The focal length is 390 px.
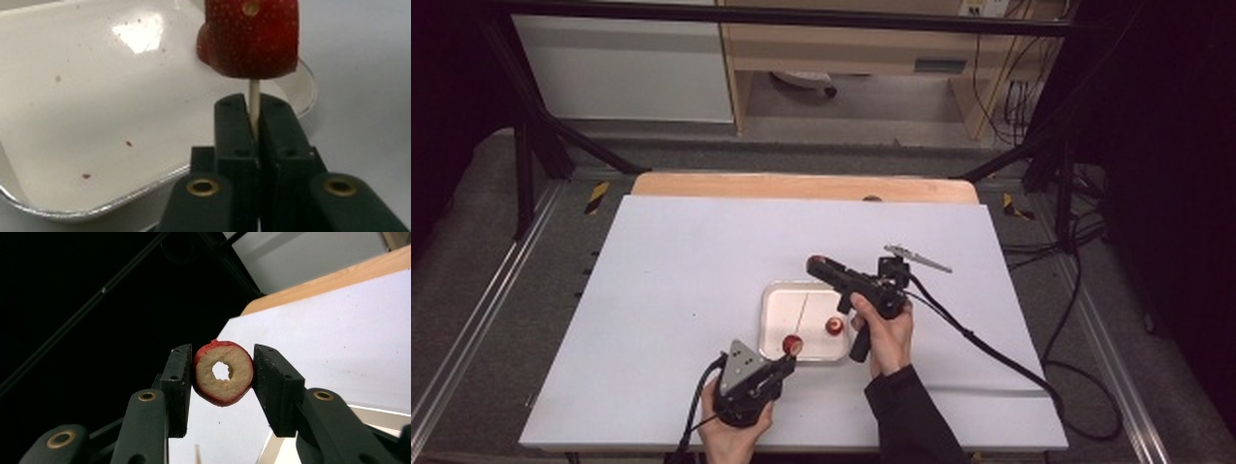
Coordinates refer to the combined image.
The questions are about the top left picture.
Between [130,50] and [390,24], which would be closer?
[130,50]

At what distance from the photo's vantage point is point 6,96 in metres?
0.170

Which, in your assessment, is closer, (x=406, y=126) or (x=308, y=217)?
(x=308, y=217)

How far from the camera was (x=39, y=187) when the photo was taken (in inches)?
5.66

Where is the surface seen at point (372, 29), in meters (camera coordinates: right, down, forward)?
(0.123, -0.064, 0.278)

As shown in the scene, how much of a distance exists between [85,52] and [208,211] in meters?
0.156

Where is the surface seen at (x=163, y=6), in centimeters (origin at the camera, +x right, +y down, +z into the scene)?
(-2.6, -6.9, 24.1)

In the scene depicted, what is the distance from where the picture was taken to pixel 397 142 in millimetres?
200

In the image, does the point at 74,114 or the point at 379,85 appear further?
the point at 379,85

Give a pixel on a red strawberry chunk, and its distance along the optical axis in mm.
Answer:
[250,13], 76 mm

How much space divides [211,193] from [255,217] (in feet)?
0.048

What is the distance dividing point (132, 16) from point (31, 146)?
104mm

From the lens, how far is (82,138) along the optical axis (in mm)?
161

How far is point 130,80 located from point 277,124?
0.119m

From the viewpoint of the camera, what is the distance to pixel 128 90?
18.5 centimetres

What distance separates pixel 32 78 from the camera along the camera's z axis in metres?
0.179

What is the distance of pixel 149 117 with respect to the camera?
176 mm

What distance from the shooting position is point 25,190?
0.466 feet
